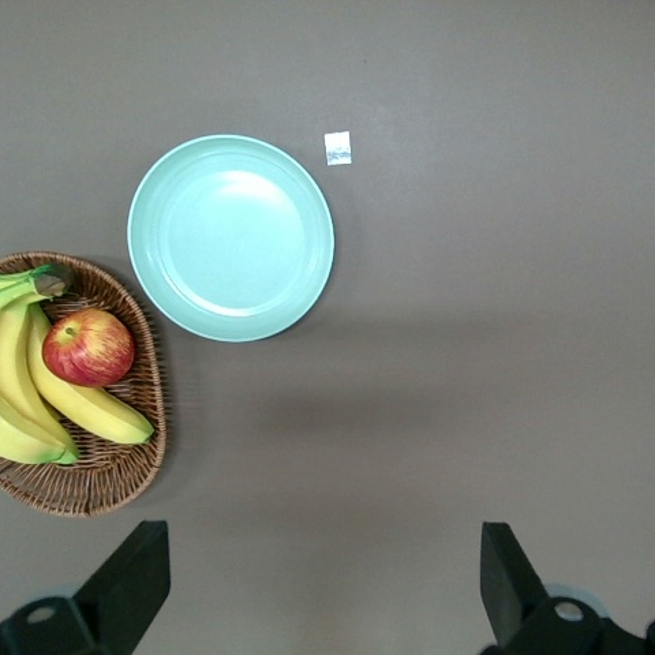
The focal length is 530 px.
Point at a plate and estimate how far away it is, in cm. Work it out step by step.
Pixel: (229, 221)
Edges: (128, 238), (333, 238)
Span in pixels = 333 - 128 = 205 px
True span ≈ 19.7 cm
Depth = focal length × true span / span in pixels = 530 × 19.7 / 205 = 50.9 cm
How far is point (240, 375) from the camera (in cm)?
56.2
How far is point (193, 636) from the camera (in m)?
0.631
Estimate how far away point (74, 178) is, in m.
0.518
